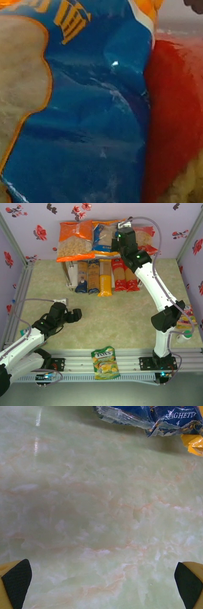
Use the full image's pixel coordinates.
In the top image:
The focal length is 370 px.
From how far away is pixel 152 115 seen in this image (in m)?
0.153

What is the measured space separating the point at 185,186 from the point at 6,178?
0.058m

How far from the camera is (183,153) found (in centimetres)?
13.0

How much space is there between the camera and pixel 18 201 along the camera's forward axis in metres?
0.110

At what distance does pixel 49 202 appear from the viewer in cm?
11.3

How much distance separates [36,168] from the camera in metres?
0.116

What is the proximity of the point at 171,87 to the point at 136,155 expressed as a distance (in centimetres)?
3.4

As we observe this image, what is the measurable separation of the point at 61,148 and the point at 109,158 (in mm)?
17

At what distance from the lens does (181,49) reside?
0.163 metres

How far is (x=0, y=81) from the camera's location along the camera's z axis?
0.411 ft

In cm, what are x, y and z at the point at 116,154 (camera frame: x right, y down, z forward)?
(0.5, 1.8, 12.9)

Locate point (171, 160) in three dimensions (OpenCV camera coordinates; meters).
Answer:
(0.024, 0.020, 0.134)

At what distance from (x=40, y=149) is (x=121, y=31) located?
2.45 inches

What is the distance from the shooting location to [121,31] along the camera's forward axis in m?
0.152

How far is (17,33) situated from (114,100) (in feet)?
0.141

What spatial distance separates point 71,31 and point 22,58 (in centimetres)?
2.3

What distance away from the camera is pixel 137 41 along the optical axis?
0.154 m

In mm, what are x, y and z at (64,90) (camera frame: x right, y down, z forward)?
(-13, -4, 130)
